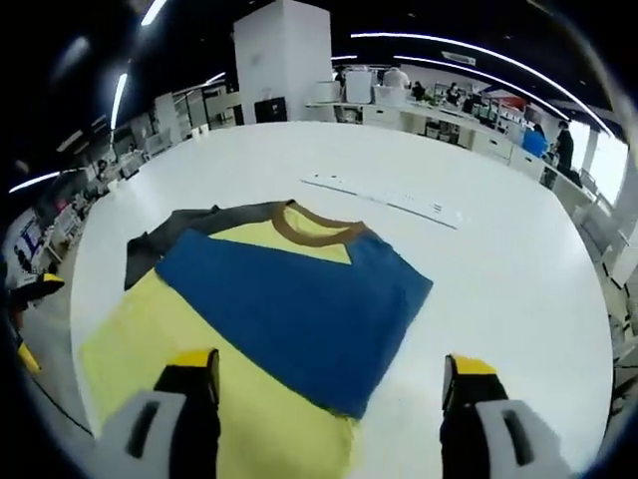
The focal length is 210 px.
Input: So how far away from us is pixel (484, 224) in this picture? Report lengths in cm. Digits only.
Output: 27.9
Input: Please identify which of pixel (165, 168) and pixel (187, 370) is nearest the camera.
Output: pixel (187, 370)
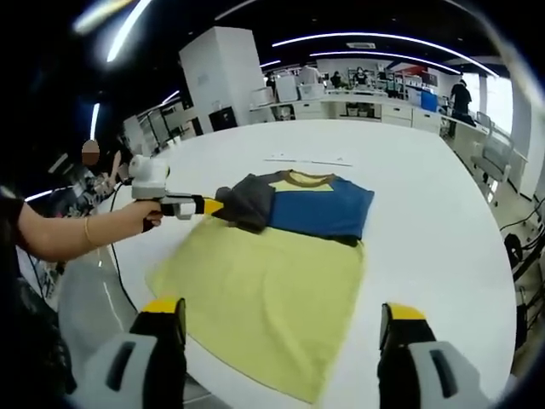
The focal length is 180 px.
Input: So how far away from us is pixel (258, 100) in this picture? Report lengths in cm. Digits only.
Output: 222.9
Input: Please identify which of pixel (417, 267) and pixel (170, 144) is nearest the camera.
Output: pixel (417, 267)
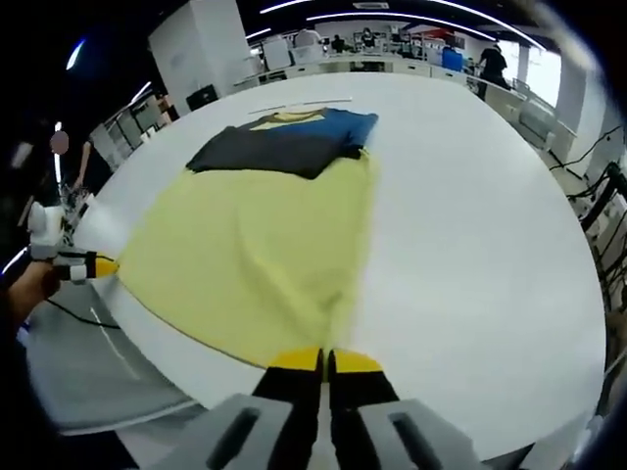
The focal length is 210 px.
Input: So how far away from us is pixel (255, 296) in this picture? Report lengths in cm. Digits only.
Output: 14.9
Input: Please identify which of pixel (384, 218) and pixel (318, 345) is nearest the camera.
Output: pixel (318, 345)
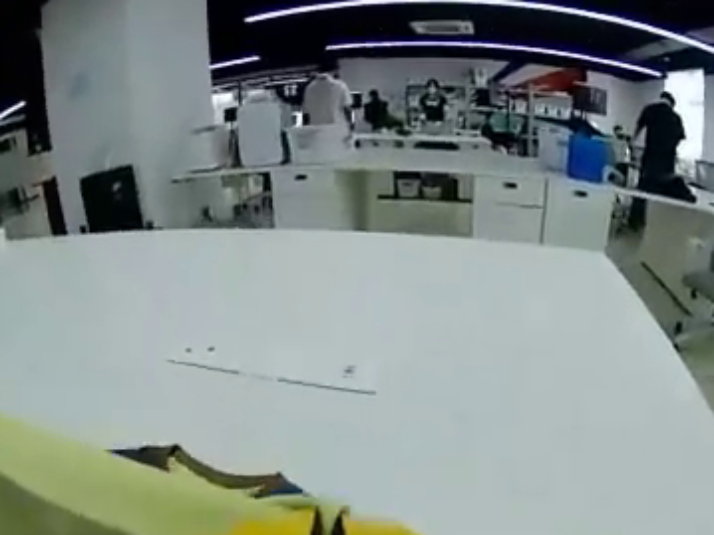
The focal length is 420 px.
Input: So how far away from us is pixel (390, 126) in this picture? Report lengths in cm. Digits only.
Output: 535.6
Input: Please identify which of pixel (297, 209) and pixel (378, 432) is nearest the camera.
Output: pixel (378, 432)
